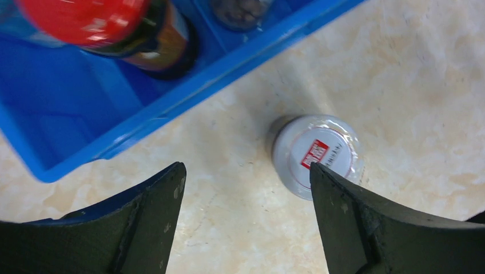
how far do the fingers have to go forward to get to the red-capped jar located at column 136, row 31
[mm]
49 mm
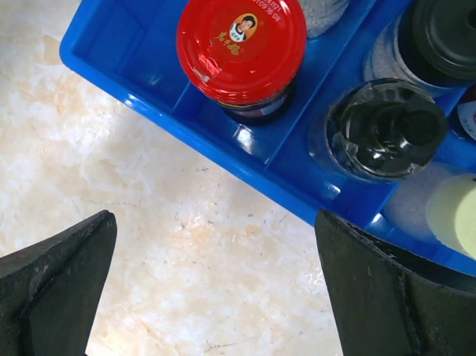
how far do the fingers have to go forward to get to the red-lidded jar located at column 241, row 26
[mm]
82 mm
